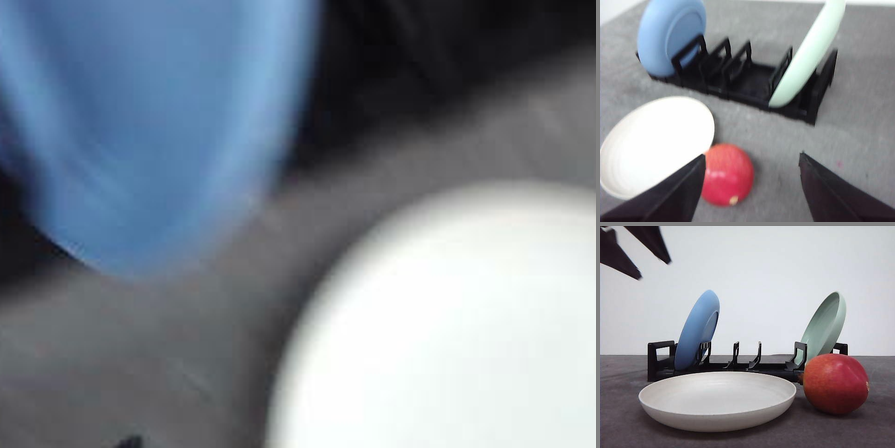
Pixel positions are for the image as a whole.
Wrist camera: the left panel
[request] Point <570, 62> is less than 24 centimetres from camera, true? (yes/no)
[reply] No
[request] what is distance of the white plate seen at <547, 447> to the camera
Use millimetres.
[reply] It's about 328 millimetres away.
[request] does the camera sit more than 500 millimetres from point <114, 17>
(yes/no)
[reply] No
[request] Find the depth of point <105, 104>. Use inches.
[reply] Approximately 11.9 inches.
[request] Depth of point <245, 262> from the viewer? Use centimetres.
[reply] I'd say 34.2 centimetres.
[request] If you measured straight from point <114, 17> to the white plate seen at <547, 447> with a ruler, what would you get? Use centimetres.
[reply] roughly 20.6 centimetres
